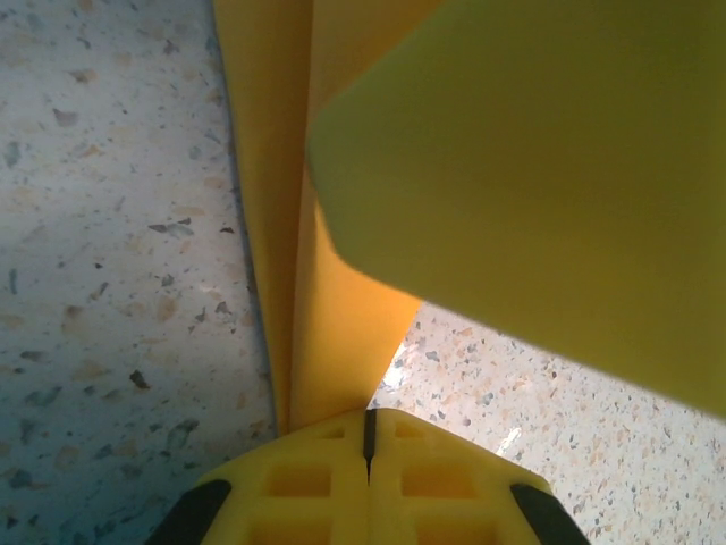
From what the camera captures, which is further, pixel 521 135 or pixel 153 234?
pixel 153 234

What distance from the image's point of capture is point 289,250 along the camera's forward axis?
0.270 feet

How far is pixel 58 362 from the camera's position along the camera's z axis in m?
0.067

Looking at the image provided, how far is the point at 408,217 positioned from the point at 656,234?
1.8cm

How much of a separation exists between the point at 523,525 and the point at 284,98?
7.6 centimetres

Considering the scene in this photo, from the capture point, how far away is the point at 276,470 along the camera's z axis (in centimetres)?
6.9

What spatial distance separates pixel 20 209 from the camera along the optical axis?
6.5 centimetres

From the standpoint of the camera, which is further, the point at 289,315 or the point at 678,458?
the point at 678,458

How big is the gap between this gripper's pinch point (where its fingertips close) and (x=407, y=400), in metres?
0.013

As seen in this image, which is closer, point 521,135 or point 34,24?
point 521,135

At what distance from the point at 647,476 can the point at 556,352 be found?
0.167 metres

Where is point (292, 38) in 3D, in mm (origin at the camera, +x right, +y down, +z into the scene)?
(-13, -43, 81)

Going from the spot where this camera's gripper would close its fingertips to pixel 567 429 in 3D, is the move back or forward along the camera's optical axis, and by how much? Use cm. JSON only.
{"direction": "forward", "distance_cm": 4.0}

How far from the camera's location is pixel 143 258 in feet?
0.241

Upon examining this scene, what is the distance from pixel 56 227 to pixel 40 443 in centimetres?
3.3

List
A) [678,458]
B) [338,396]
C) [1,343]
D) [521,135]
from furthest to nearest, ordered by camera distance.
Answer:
1. [678,458]
2. [338,396]
3. [1,343]
4. [521,135]

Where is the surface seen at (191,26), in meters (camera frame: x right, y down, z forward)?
(-0.030, -0.043, 0.077)

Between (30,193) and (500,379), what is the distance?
0.109 meters

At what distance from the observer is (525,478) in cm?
6.4

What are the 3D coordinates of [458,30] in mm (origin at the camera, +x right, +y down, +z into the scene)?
(6, -16, 29)

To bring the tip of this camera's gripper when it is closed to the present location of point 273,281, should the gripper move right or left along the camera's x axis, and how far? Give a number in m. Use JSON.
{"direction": "left", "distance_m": 0.018}

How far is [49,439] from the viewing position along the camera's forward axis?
0.067m

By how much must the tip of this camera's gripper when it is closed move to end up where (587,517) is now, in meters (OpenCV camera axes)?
(0.070, 0.043, 0.045)

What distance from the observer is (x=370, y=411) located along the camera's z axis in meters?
0.088

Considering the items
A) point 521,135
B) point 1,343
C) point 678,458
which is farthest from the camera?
point 678,458

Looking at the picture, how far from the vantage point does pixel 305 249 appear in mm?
75

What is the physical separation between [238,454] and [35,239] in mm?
49
